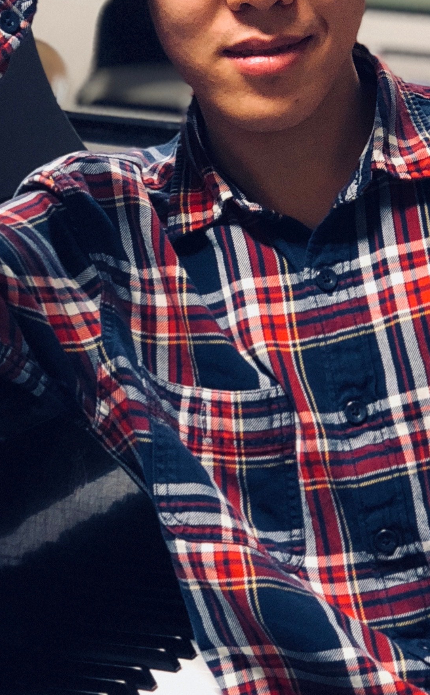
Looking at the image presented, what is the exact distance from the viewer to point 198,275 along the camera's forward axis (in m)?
1.16

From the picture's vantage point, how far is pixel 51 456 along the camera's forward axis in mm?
1180

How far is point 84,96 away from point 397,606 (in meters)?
1.97

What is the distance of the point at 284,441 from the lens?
1.12 meters

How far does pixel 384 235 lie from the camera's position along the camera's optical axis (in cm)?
114

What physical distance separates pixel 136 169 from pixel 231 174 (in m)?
0.08

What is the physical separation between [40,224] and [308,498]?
307mm

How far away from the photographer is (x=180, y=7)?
1.08 metres

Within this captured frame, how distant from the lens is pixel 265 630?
41.3 inches

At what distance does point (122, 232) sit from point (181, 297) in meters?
0.07

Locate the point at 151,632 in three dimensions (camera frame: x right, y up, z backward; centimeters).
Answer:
(-5, -25, -124)

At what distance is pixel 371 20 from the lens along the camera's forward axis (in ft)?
13.8

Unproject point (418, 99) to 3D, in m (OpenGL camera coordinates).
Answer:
(0.17, 0.21, -1.19)

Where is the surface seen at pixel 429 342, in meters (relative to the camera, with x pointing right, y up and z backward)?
(0.17, 0.00, -1.12)

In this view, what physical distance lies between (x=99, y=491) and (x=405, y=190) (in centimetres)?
37

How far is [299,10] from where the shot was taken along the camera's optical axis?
1.06 meters

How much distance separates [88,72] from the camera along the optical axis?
366cm

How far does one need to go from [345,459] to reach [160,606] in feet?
0.89
